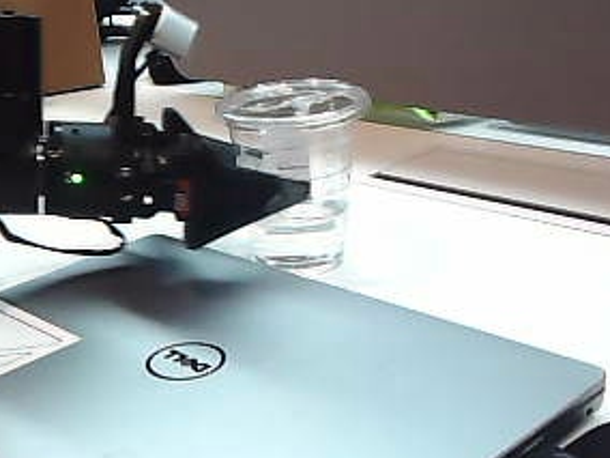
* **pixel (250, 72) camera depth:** 1.067 m
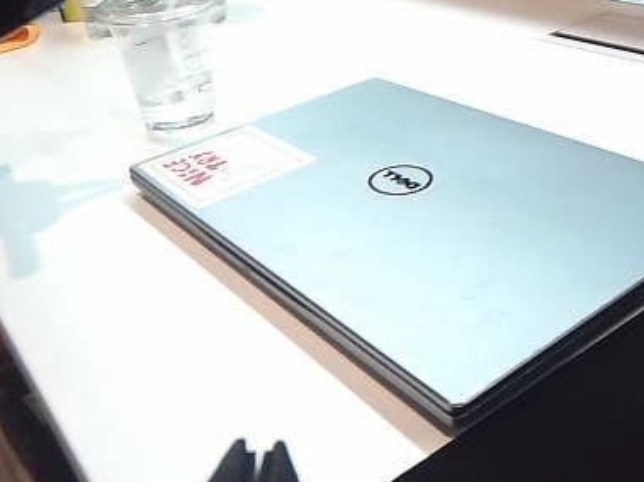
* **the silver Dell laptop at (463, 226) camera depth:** 0.421 m
